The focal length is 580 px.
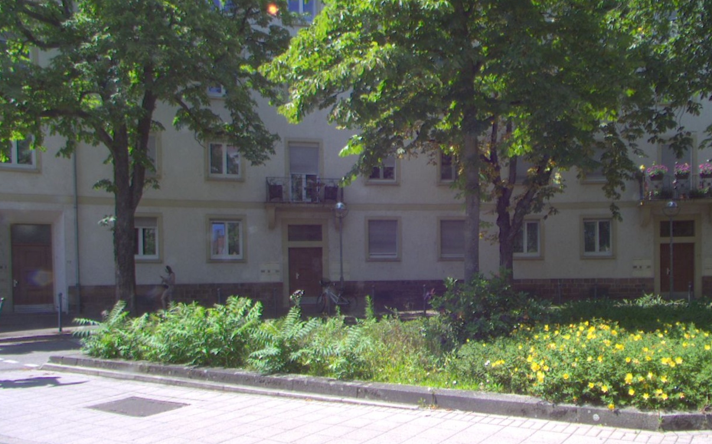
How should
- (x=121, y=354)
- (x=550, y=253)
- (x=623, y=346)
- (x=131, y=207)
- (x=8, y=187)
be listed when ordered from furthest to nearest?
1. (x=550, y=253)
2. (x=8, y=187)
3. (x=131, y=207)
4. (x=121, y=354)
5. (x=623, y=346)

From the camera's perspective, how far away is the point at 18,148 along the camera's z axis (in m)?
21.6

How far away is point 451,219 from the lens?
24101 mm

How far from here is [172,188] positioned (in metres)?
22.9

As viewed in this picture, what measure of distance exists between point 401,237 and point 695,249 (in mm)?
12003

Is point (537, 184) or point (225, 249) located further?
point (225, 249)

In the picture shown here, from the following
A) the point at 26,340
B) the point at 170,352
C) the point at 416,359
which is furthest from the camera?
the point at 26,340

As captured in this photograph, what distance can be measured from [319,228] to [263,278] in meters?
2.98

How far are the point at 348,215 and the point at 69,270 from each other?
33.5 ft

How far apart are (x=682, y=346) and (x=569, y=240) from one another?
18798 mm

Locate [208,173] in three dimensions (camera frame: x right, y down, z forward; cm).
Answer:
(-559, -176, 2332)

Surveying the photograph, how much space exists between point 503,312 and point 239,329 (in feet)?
12.3

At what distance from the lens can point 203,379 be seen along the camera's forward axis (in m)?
8.02

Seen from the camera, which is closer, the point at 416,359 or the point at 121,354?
the point at 416,359

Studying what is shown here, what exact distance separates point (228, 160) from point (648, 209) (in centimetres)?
1674

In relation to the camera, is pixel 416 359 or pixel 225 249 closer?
pixel 416 359

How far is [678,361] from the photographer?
189 inches

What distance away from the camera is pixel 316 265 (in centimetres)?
2399

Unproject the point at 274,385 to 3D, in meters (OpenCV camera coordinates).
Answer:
(-1.01, 1.95, 7.18)

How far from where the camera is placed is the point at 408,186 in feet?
79.5

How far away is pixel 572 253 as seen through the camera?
76.8 feet

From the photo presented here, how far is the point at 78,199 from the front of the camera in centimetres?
2186

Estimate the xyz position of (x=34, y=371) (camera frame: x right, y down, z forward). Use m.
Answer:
(-5.44, 2.47, 10.33)
